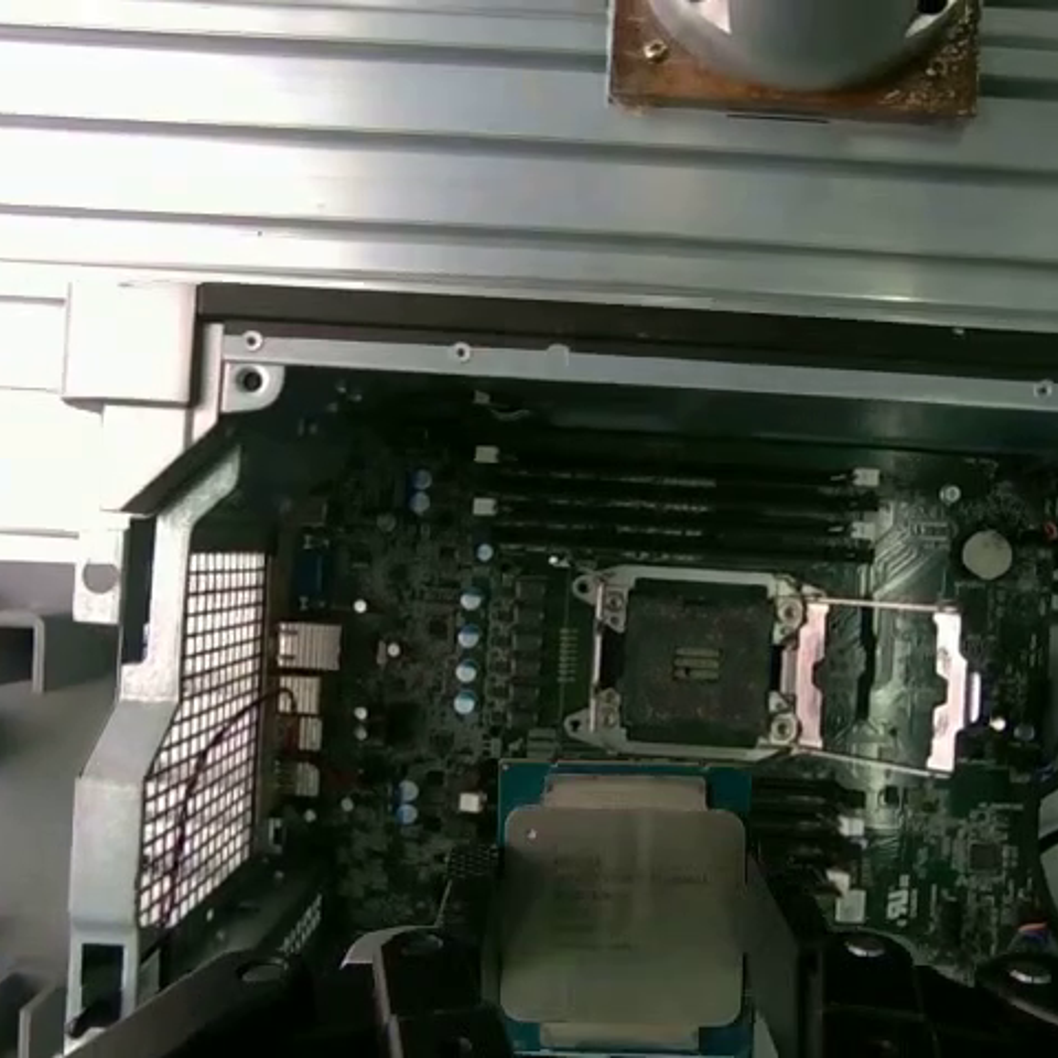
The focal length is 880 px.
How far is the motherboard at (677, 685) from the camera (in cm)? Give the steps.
Real span ≈ 30.0 cm
Opposite edges: (282, 659), (1038, 710)
Apparent span = √((1038 − 282)² + (710 − 659)²) = 758 px
Distance from the camera = focal length × real span / apparent span = 880 × 30.0 / 758 = 34.8 cm
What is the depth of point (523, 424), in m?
0.343
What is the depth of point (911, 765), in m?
0.350
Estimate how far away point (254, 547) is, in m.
0.303
